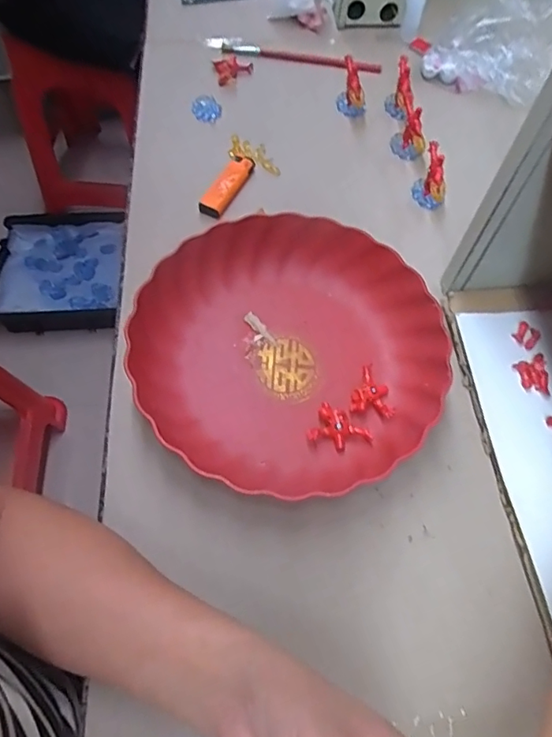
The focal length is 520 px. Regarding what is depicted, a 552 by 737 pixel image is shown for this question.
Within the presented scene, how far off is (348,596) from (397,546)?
50 millimetres

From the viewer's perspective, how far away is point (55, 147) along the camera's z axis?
1758 millimetres

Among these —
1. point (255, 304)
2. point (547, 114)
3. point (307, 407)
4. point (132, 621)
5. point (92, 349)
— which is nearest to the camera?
point (132, 621)

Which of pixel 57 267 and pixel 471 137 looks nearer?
pixel 471 137

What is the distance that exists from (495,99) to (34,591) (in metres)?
0.70

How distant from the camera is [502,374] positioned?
1.425ft

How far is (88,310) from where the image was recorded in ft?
4.33

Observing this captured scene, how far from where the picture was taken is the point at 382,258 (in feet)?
1.51

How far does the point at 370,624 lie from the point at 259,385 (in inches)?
7.73

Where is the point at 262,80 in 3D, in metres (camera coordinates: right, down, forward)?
(-0.016, -0.357, 0.641)

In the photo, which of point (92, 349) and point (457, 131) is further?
point (92, 349)

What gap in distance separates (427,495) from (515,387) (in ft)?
0.39

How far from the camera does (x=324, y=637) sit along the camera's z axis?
0.36m

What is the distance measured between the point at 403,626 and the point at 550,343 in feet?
0.86

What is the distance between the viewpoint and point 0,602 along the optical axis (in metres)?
0.30

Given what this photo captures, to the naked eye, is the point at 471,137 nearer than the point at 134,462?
No

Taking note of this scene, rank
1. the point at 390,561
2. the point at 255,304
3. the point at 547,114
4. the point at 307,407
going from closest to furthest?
1. the point at 547,114
2. the point at 390,561
3. the point at 307,407
4. the point at 255,304

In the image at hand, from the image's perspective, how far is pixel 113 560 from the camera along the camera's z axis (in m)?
0.32

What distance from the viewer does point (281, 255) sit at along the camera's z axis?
0.48m

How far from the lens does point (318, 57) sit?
25.69 inches

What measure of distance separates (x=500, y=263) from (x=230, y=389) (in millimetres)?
253

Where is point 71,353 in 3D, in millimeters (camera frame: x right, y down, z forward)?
(-537, -38, 1355)

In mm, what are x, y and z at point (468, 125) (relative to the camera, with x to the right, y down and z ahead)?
(243, -305, 652)
